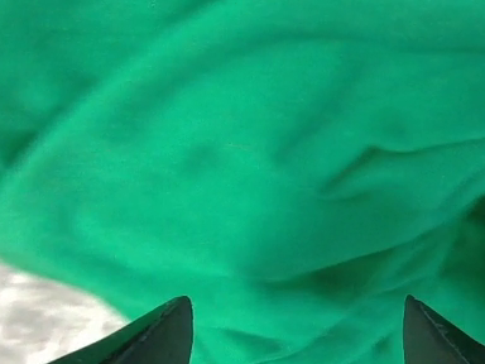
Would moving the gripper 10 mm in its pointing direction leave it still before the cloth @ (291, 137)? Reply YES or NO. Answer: YES.
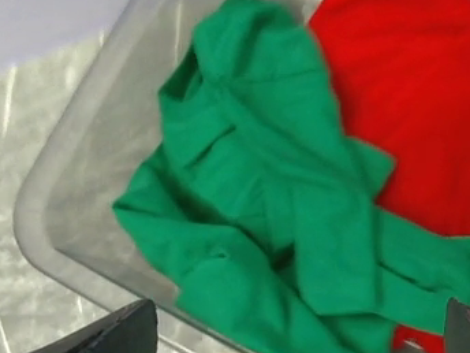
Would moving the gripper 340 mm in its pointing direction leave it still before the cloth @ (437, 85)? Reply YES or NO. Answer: NO.
